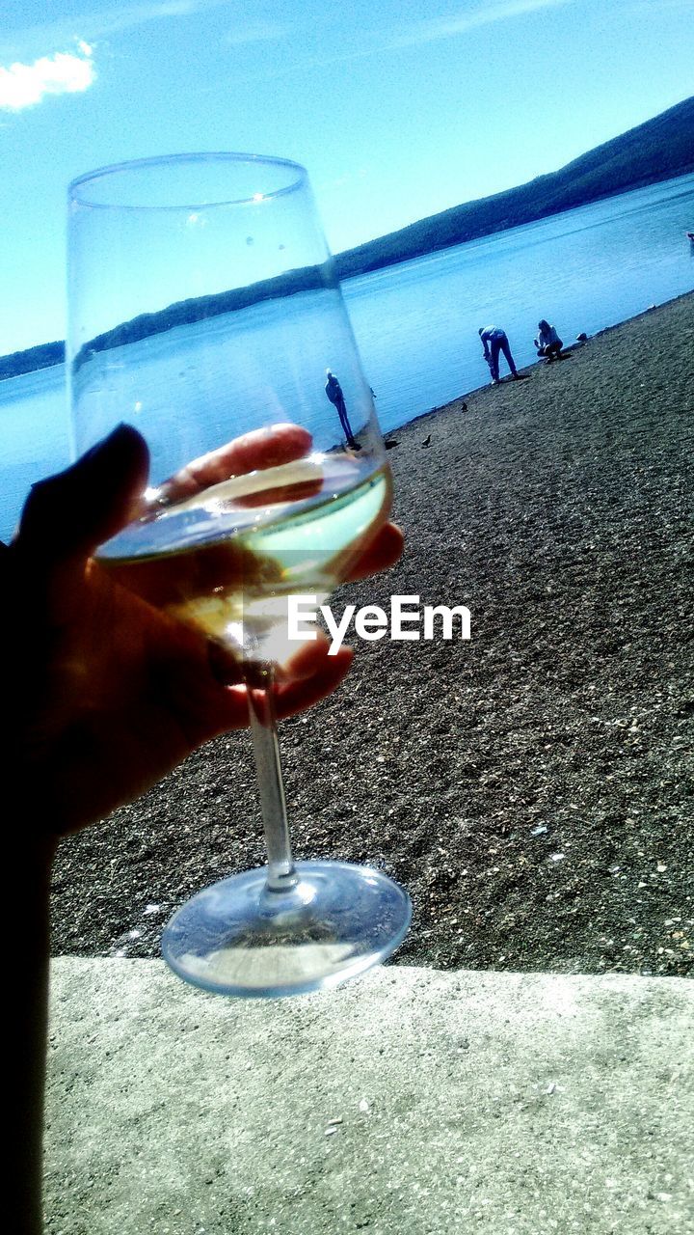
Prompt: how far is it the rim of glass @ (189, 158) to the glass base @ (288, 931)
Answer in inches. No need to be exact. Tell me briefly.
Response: I'd say 8 inches.

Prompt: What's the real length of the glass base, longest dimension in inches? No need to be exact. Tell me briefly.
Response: Best guess, 3 inches.

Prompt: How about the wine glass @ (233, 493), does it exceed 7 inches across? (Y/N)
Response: N

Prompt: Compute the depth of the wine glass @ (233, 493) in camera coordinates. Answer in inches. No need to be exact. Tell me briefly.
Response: It's roughly 15 inches from the lens.

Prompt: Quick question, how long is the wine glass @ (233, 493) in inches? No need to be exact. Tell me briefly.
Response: About 9 inches, I think.

